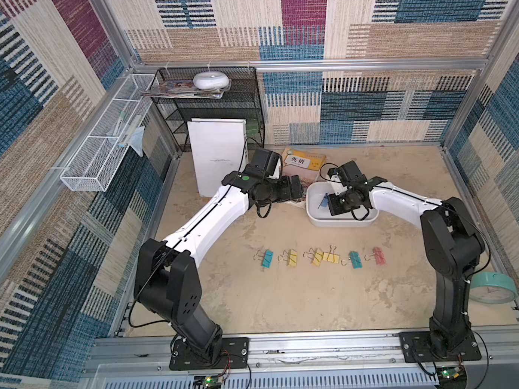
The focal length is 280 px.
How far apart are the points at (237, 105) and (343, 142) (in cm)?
48.2
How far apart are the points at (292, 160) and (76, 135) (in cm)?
69.7
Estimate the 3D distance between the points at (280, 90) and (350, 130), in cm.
35.3
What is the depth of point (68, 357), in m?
0.683
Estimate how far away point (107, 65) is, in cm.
84.8
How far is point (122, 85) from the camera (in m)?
0.872
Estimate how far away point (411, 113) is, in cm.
115.6
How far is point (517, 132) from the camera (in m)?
0.863
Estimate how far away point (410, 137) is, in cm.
125.7
